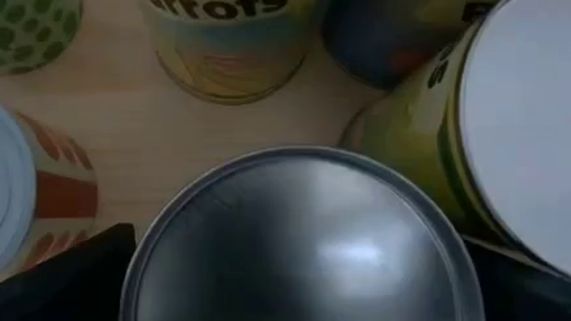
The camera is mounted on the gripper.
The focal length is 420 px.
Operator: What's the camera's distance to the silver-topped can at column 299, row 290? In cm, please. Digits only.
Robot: 7.8
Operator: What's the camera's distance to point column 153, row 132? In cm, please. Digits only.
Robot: 17.4
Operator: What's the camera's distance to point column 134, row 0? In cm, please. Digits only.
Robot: 18.0
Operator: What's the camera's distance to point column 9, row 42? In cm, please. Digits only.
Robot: 14.6
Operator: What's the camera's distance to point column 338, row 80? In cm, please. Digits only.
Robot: 18.7
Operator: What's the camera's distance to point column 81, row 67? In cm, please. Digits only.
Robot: 17.3
